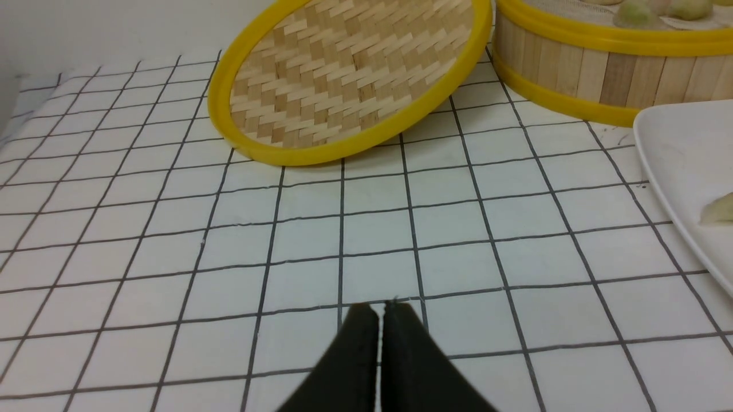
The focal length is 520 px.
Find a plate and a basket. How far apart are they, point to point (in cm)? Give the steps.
Plate: at (681, 154), depth ≈ 35.5 cm
Basket: at (578, 75), depth ≈ 38.7 cm
Offset in the image plane ≈ 8.5 cm
Depth offset = 38.7 - 35.5 = 3.2 cm
Distance = sqrt(offset in the image plane^2 + depth offset^2) = sqrt(8.5^2 + 3.2^2) = 9.1 cm
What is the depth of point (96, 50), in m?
0.591
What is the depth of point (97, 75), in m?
0.574
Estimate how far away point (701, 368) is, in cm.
24.9
